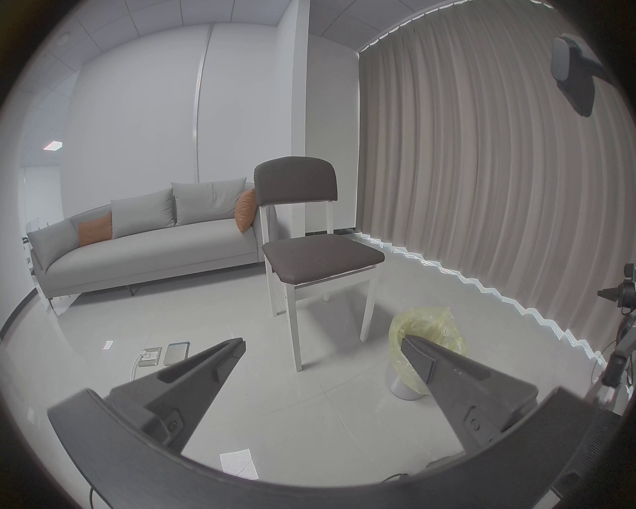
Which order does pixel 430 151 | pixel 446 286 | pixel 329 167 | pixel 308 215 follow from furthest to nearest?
pixel 308 215, pixel 430 151, pixel 446 286, pixel 329 167

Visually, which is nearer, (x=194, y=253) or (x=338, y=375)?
(x=338, y=375)

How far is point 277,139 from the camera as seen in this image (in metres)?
1.301

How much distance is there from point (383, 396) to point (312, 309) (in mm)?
593

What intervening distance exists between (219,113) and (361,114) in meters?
1.829

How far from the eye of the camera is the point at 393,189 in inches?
71.46

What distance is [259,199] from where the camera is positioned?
67.4 centimetres

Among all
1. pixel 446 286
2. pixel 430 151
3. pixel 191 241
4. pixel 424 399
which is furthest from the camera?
pixel 430 151

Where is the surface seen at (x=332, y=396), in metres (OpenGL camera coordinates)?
(0.047, -0.506, -0.512)

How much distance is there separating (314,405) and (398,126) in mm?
2428

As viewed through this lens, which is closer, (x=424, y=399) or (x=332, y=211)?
(x=424, y=399)

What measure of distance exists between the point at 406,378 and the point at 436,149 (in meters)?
1.839

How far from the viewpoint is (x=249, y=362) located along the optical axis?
631 millimetres

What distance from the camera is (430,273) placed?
4.554 feet

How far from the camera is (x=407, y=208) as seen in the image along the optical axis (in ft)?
5.655

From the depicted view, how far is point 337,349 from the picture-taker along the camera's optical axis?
28.29 inches

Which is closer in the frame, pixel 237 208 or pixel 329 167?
pixel 329 167

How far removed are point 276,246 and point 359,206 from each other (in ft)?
6.612

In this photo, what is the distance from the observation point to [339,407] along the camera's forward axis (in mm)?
472

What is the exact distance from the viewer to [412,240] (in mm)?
1706

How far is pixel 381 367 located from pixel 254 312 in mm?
728

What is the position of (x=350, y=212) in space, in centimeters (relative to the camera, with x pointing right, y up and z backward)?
(45.3, 64.0, -242.9)

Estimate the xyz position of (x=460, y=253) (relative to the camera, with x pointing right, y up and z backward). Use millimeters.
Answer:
(1272, 30, -1278)
